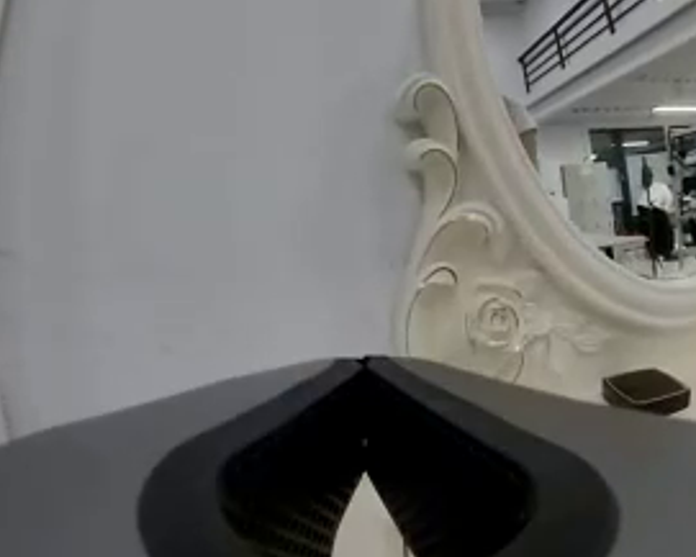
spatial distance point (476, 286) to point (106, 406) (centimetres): 43.7
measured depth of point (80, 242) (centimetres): 40.6
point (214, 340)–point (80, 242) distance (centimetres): 19.3
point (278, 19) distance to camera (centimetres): 35.7
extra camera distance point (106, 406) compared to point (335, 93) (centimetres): 6.6
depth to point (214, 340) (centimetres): 41.9
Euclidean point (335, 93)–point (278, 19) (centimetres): 11.2
